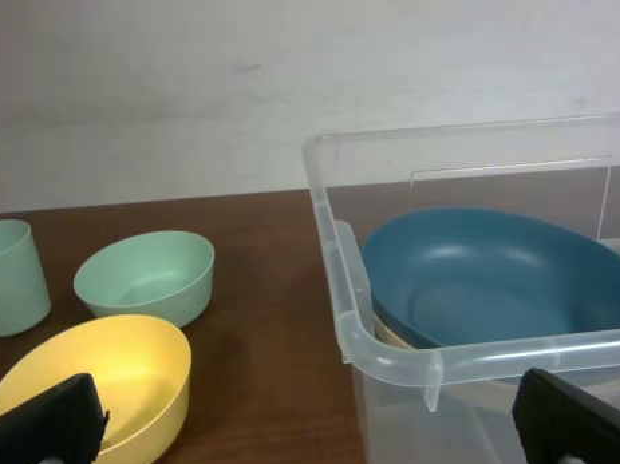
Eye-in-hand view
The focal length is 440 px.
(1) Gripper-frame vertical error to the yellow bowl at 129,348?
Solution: 13.7 cm down
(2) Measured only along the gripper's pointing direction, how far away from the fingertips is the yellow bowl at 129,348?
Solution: 17.9 cm
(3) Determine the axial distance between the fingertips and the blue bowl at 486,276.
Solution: 25.6 cm
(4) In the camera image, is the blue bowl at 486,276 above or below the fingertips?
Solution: above
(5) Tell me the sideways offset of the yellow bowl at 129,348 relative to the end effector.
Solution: 13.5 cm to the left
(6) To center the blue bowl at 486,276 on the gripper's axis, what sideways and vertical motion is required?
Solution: 15.1 cm to the right; 12.1 cm down
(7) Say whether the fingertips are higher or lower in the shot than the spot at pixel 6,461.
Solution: higher
